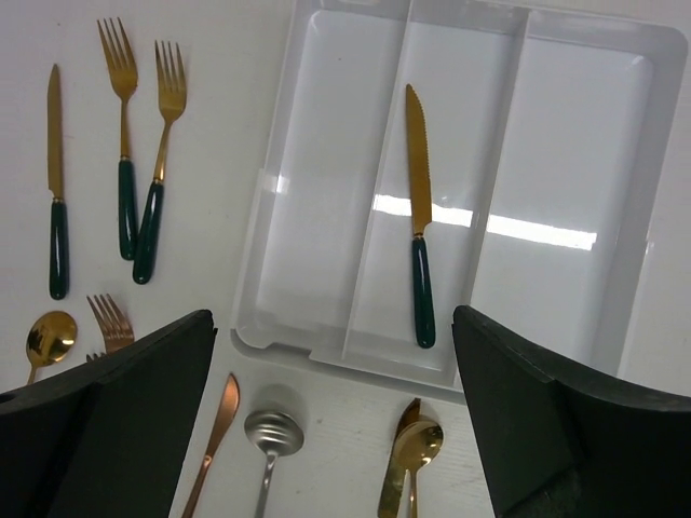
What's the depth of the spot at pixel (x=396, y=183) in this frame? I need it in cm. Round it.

32 centimetres

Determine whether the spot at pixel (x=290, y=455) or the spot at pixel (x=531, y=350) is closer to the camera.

the spot at pixel (x=531, y=350)

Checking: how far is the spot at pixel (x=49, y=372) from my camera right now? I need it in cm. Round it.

37 centimetres

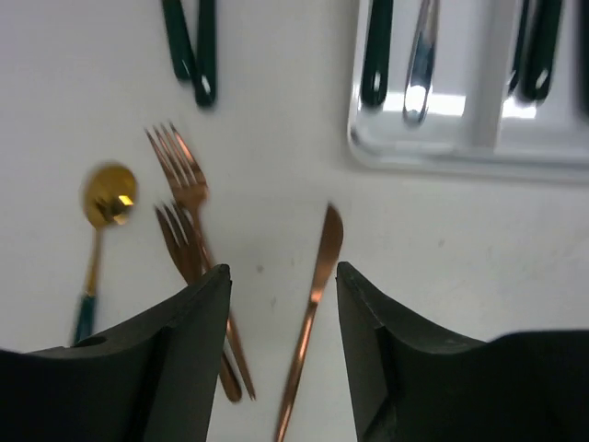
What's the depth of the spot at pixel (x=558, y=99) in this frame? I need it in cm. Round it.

22 centimetres

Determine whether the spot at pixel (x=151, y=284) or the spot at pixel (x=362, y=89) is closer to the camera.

the spot at pixel (x=362, y=89)

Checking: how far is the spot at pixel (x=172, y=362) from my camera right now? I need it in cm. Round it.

8 centimetres

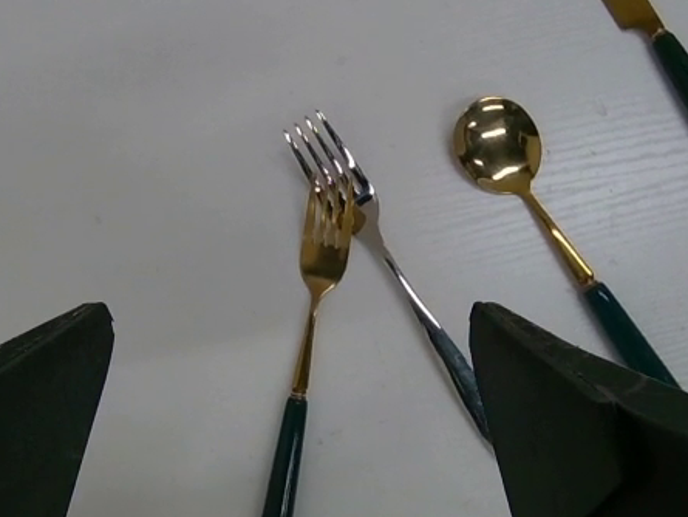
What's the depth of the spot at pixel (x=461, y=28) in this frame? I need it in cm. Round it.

31 centimetres

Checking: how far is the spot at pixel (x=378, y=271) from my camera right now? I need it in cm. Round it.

30 centimetres

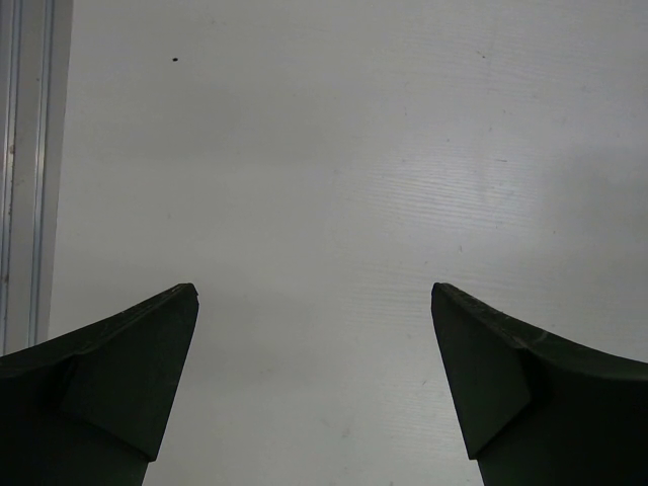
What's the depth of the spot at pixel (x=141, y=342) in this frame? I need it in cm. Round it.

11 centimetres

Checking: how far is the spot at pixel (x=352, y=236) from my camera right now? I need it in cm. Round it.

36 centimetres

